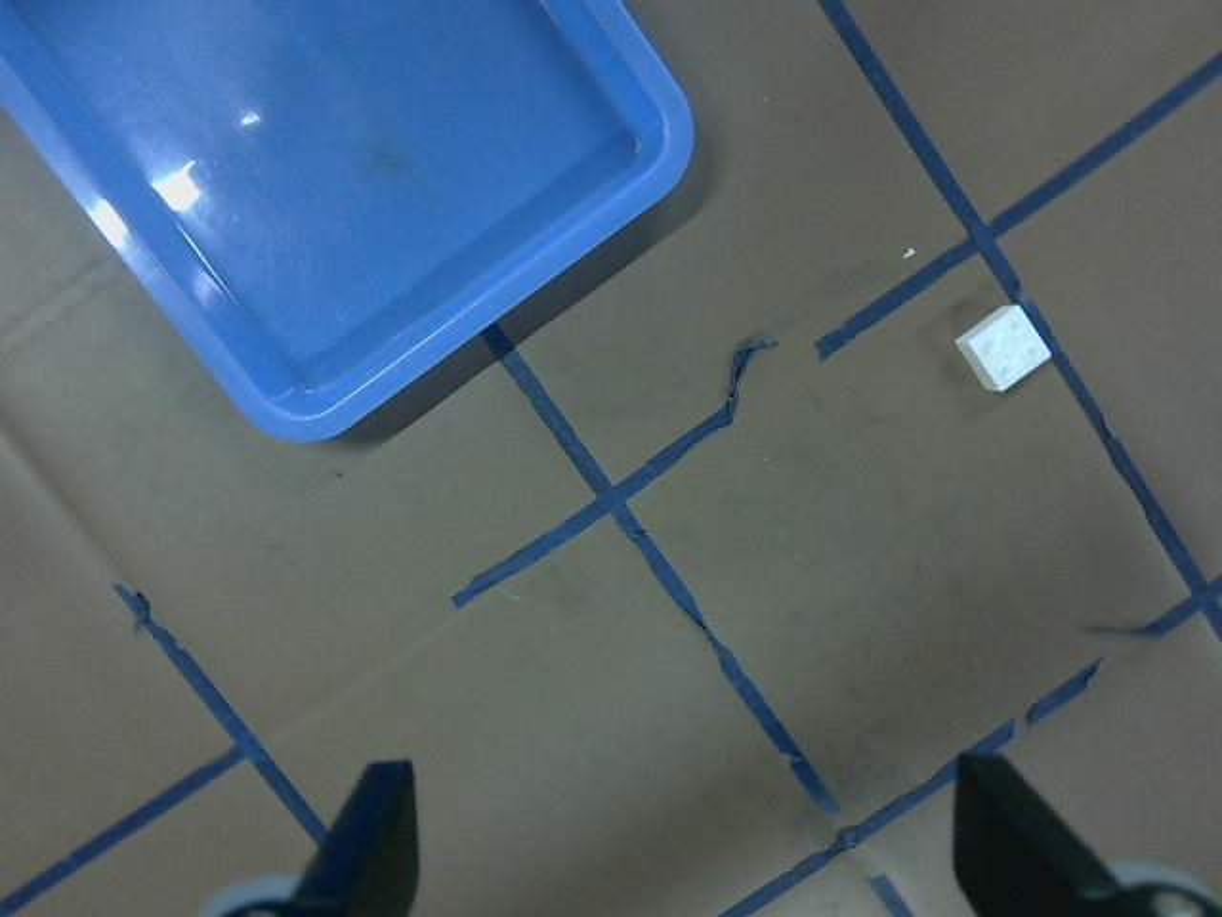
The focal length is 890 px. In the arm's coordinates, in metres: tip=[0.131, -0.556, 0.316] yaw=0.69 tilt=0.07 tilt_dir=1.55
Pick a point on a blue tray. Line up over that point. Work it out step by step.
Blue tray: at (337, 186)
Spot straight below the gripper: (611, 534)
Error right in the image ≈ -0.135 m
Error up in the image ≈ 0.184 m
Image right, in the arm's axes = (cos(yaw), sin(yaw)) = (cos(0.69), sin(0.69)) = (0.771, 0.637)
Image up, in the arm's axes = (-sin(yaw), cos(yaw)) = (-0.637, 0.771)
Move = error right × image right + error up × image up = -0.135 × (0.771, 0.637) + 0.184 × (-0.637, 0.771) = (-0.221, 0.056) m
Goal = tip + move = (0.131, -0.556) + (-0.221, 0.056) = (-0.090, -0.500) m
Distance to move = √((-0.221)² + 0.056²) = 0.228 m
Lined up already (within 0.02 m)? 0.228 ≥ 0.02, so no
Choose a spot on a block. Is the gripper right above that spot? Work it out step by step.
Block: at (1003, 348)
Spot straight below the gripper: (611, 534)
Error right in the image ≈ 0.201 m
Error up in the image ≈ 0.092 m
Image right, in the arm's axes = (cos(yaw), sin(yaw)) = (cos(0.69), sin(0.69)) = (0.771, 0.637)
Image up, in the arm's axes = (-sin(yaw), cos(yaw)) = (-0.637, 0.771)
Move = error right × image right + error up × image up = 0.201 × (0.771, 0.637) + 0.092 × (-0.637, 0.771) = (0.096, 0.199) m
Goal = tip + move = (0.131, -0.556) + (0.096, 0.199) = (0.227, -0.357) m
Distance to move = √(0.096² + 0.199²) = 0.221 m
Lined up (within 0.02 m)? 0.221 ≥ 0.02, so no
